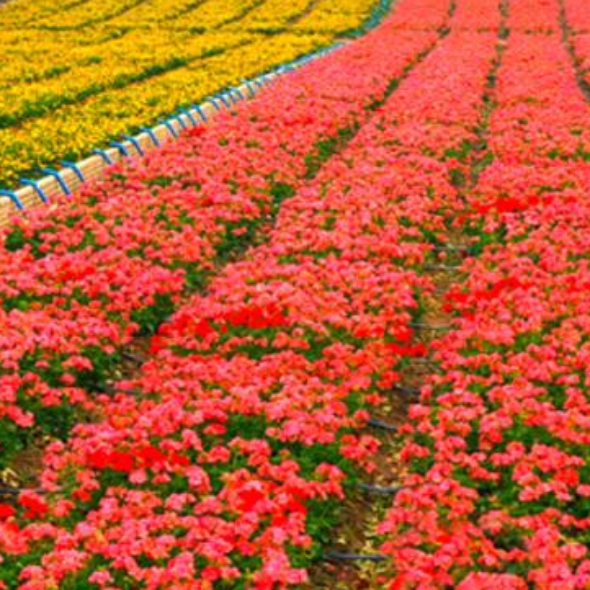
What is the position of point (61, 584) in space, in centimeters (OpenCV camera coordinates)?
(-142, 175, 690)

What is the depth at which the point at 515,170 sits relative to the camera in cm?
1857

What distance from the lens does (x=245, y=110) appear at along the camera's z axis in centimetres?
2500

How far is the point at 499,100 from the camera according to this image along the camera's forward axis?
27.5 meters

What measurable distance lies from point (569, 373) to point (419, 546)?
330cm

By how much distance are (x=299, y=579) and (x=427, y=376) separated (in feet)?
17.4

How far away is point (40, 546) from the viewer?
743 centimetres

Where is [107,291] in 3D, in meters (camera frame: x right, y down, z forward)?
(-2.04, -0.03, 12.44)

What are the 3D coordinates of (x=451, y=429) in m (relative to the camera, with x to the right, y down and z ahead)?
(1.25, 1.06, 9.10)

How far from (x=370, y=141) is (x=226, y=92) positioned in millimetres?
8796

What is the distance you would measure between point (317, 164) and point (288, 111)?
281cm

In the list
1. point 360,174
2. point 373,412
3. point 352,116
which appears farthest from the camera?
point 352,116

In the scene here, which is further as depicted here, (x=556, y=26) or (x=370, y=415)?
(x=556, y=26)

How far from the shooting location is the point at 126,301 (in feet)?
40.6

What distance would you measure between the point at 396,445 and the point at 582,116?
1512 cm

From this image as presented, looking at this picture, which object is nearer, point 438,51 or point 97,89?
point 97,89

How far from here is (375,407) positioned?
10.4 m

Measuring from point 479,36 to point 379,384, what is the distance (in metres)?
37.6

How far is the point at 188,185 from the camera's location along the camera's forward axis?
59.4 feet

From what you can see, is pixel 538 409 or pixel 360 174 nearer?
pixel 538 409

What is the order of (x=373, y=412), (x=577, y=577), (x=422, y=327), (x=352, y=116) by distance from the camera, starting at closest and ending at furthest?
(x=577, y=577), (x=373, y=412), (x=422, y=327), (x=352, y=116)

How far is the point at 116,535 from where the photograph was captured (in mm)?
7237

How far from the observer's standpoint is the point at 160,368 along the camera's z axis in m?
10.7
